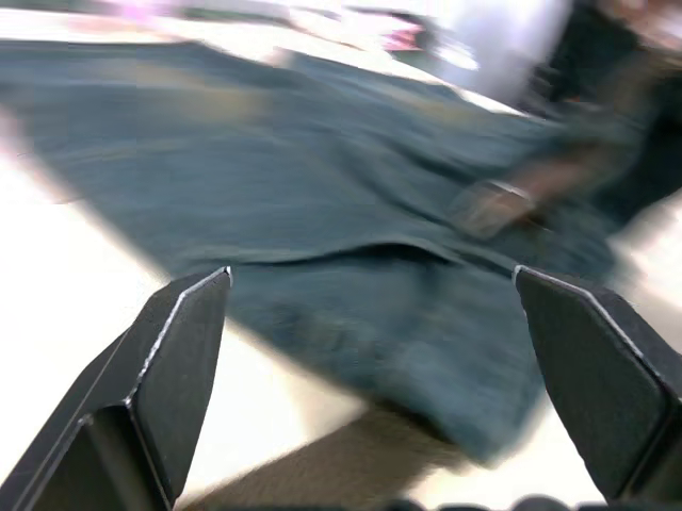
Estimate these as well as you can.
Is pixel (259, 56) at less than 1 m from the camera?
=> yes
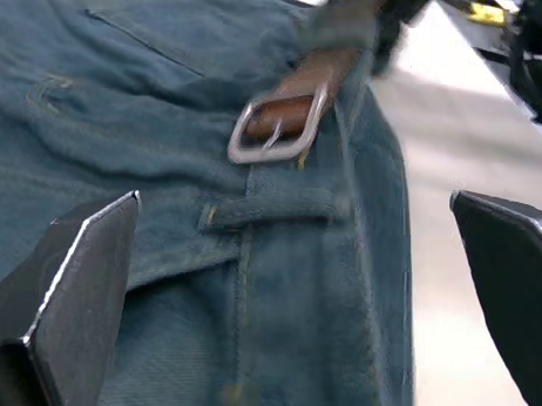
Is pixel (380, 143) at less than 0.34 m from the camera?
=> yes
